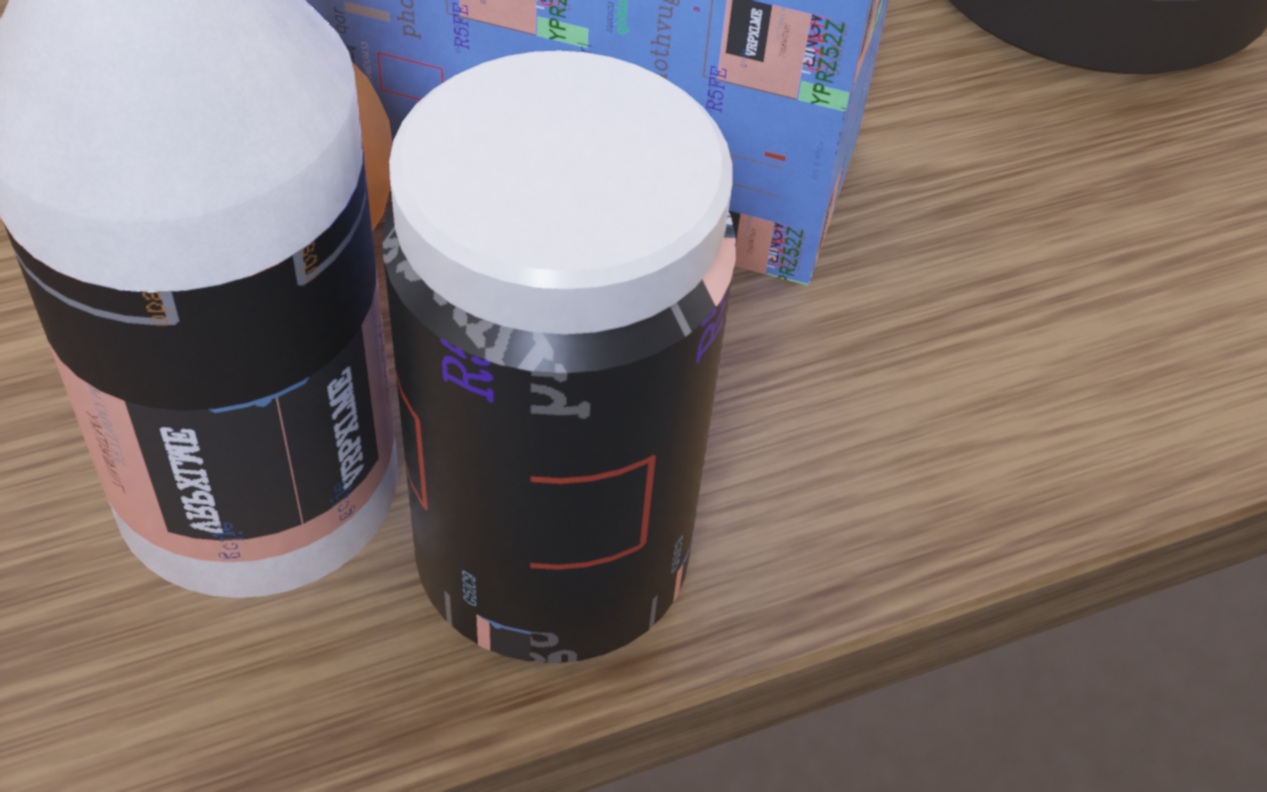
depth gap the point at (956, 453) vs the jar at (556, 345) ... 128 millimeters.
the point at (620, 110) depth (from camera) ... 267 millimeters.
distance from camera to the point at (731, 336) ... 403 millimeters.
